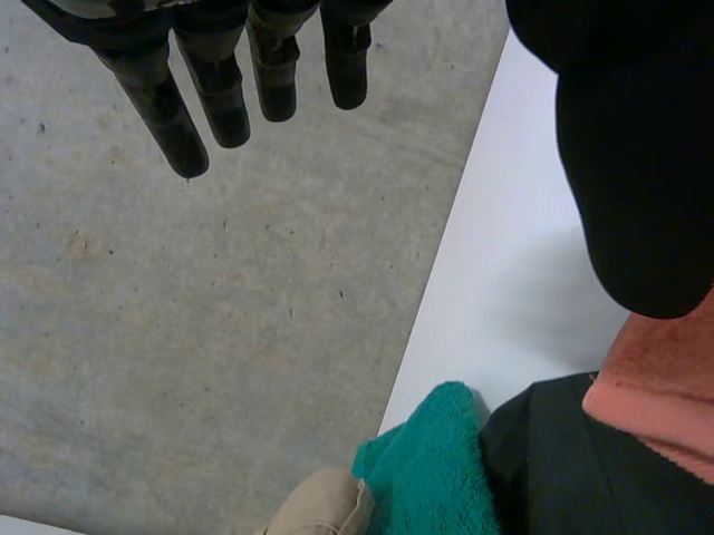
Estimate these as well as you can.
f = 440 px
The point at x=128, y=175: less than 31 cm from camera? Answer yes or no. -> no
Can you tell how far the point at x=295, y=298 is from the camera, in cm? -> 54.1 cm
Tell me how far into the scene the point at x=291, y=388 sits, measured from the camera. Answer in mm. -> 544 mm
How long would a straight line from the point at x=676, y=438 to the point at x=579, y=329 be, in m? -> 0.091 m
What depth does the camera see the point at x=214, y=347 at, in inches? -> 20.9 in
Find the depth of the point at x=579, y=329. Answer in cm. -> 23.2 cm
